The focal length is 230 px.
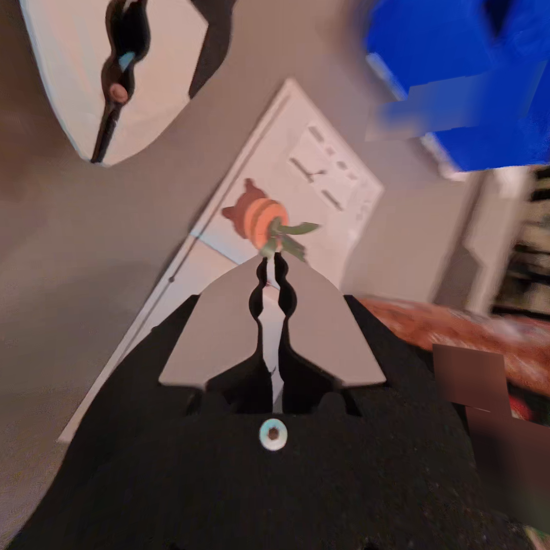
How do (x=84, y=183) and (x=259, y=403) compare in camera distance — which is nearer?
(x=84, y=183)

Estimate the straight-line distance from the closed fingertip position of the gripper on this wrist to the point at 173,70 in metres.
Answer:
0.106

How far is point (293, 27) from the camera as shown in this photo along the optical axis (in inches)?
9.47

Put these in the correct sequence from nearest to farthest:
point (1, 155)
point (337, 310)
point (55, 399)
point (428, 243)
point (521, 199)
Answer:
point (337, 310), point (1, 155), point (55, 399), point (428, 243), point (521, 199)

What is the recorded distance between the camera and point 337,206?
0.288 meters

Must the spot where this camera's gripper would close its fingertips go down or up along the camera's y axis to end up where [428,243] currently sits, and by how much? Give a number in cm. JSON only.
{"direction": "up", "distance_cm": 4.2}

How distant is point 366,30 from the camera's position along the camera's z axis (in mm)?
286

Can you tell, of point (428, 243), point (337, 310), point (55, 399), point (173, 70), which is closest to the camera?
point (337, 310)

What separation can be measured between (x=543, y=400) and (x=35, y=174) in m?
0.364

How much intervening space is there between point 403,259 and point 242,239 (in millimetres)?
265

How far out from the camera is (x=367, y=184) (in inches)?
12.13

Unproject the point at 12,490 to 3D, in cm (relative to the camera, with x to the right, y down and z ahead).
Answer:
(-19.8, 16.3, 17.4)

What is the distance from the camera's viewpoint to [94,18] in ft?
0.291

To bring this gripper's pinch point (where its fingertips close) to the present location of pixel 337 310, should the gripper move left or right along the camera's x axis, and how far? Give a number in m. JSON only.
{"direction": "right", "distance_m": 0.025}

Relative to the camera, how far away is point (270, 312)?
25.7 cm

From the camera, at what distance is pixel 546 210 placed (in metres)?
2.451

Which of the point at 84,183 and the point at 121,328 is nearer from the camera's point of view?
the point at 84,183

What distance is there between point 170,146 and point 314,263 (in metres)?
0.185

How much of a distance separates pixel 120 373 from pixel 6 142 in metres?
0.200

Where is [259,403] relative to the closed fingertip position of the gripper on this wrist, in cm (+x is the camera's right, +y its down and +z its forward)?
(-1.6, 15.6, 11.8)

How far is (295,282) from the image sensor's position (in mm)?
101

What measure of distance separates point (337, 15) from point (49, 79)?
0.326 meters

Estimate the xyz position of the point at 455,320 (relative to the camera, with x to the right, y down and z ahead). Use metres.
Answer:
(0.163, 0.041, 0.208)

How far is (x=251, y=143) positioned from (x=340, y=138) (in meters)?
0.121

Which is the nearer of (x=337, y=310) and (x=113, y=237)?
(x=337, y=310)

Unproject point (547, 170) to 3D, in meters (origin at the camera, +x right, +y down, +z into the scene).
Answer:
(2.050, -0.783, 1.736)

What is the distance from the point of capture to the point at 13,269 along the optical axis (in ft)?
0.532
